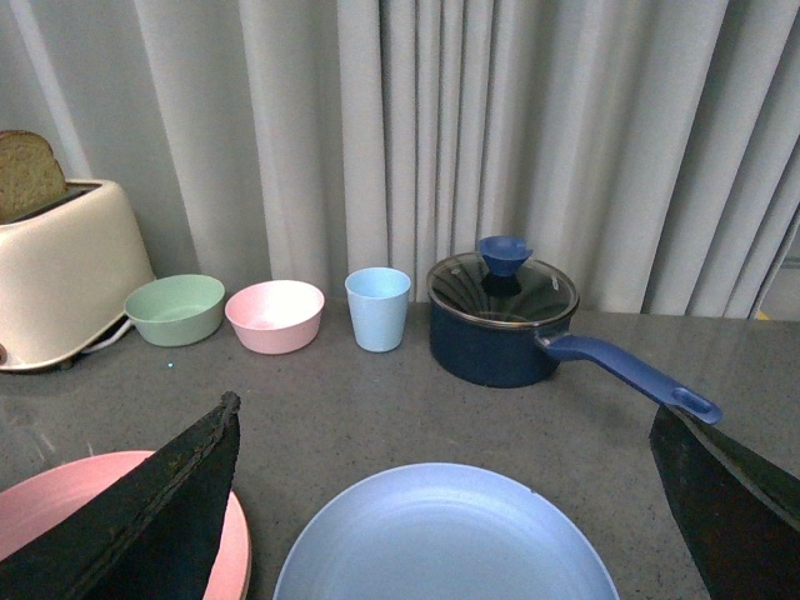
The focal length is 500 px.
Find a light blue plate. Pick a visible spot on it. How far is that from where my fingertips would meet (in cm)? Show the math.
Where the fingertips would meet: at (439, 417), depth: about 10.0 cm
Light blue plate: at (443, 538), depth: about 37.7 cm
Ahead = object depth - fingertip depth = 37.7 - 10.0 = 27.7 cm
Right of the fingertips: about 2.5 cm
Down from the fingertips: about 15.4 cm
Total distance = sqrt(ahead^2 + right^2 + down^2) = sqrt(27.7^2 + 2.5^2 + 15.4^2) = 31.8 cm
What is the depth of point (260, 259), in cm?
71.1
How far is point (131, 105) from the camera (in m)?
0.61
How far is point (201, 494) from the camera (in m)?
0.08
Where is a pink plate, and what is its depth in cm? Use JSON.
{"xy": [74, 481], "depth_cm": 39.3}
